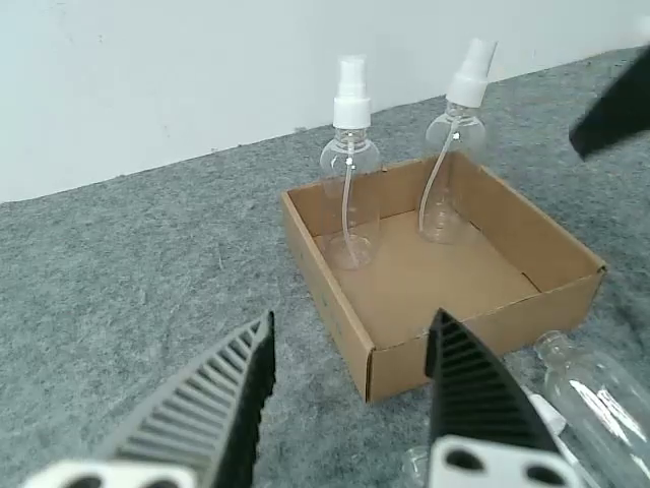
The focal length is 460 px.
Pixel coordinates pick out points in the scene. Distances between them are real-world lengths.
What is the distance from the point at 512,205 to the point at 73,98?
1.249 feet

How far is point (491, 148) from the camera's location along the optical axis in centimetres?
44.3

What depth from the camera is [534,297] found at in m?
0.25

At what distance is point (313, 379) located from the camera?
26.3 cm

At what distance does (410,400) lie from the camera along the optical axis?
0.26 meters

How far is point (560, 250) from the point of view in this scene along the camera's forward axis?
0.29 meters

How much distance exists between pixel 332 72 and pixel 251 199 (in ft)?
0.62

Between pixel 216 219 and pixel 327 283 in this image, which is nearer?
pixel 327 283

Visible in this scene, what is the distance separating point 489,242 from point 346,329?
16.3cm

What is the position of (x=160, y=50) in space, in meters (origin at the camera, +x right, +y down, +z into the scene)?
(-0.147, -0.178, 0.415)

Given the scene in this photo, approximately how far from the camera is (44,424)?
254mm

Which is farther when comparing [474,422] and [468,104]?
[468,104]

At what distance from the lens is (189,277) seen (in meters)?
0.33

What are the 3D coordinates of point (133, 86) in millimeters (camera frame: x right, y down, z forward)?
(-175, -148, 424)

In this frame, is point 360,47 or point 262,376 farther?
point 360,47

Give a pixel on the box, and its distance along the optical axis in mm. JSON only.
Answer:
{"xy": [528, 323], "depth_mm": 266}

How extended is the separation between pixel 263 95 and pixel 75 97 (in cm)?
17.4

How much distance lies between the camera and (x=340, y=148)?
0.962ft
